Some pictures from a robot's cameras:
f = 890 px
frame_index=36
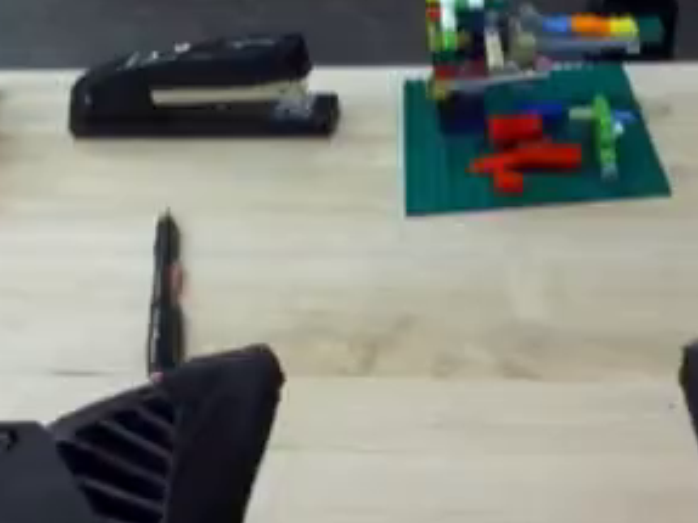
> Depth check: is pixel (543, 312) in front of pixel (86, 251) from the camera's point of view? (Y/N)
Y
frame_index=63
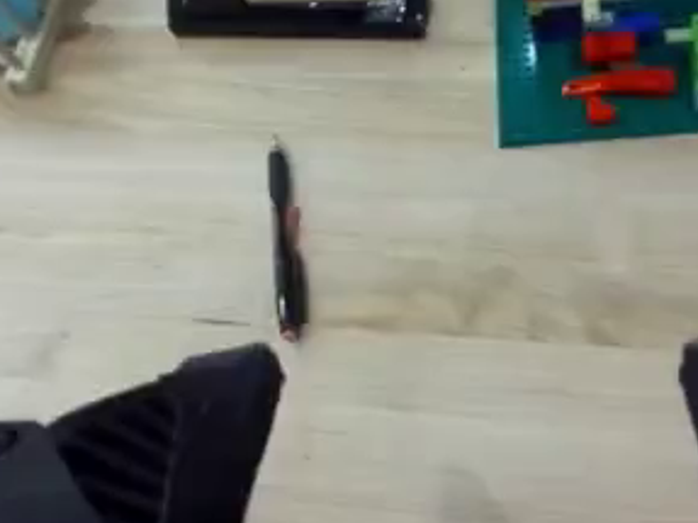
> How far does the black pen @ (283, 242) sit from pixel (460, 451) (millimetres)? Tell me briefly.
About 170 mm, straight-line.
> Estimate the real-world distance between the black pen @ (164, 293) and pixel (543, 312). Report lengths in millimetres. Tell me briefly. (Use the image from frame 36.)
That's roughly 204 mm.
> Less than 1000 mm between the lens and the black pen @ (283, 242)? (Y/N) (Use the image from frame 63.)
Y
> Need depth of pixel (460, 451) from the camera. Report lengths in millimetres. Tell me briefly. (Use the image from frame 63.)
Pixel (460, 451) sits about 462 mm away.
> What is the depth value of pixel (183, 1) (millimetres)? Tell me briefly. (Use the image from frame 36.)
That's 3035 mm.
